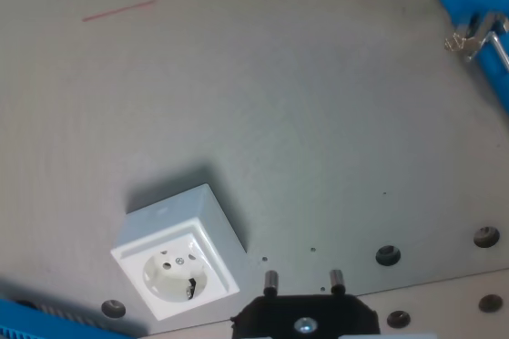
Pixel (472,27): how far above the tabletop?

Its height is 3.6 centimetres.

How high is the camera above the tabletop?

The camera is at 33.0 centimetres.

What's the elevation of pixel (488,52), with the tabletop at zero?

Its height is 2.3 centimetres.

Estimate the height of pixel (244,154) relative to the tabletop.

It's 0.0 centimetres up.

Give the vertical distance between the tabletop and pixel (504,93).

It's 2.1 centimetres up.

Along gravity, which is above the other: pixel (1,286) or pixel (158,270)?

It's pixel (158,270).

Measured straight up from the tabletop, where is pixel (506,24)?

Its height is 2.4 centimetres.

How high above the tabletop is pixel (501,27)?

It's 2.4 centimetres up.

